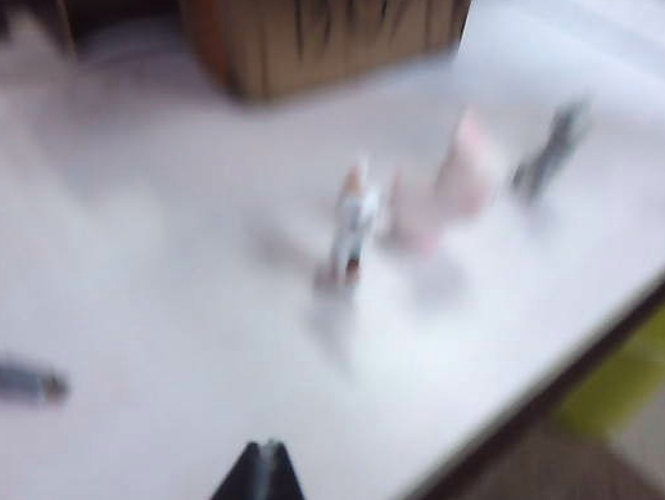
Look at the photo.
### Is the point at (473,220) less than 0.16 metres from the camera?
Nope.

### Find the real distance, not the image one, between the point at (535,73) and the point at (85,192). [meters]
0.320 metres.

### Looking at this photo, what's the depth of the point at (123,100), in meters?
0.365 metres.

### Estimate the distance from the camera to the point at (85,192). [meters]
0.299 metres.

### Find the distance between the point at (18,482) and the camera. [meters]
0.193 metres.

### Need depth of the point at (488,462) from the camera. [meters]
0.223 metres.

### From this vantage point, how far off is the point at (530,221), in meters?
0.304 metres.

